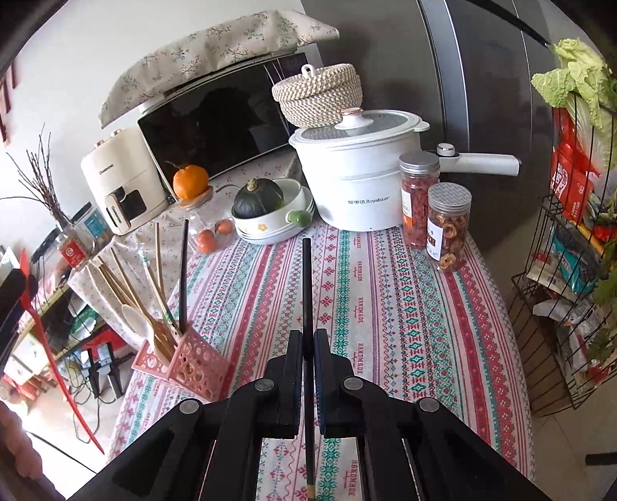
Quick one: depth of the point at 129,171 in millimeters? 511
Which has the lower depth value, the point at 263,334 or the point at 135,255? point at 263,334
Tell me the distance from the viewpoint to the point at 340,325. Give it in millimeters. 303
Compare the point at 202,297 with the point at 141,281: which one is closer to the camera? point at 202,297
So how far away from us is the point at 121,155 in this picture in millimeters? 478
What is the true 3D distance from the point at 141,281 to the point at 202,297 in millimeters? 414
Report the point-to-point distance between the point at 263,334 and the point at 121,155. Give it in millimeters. 605
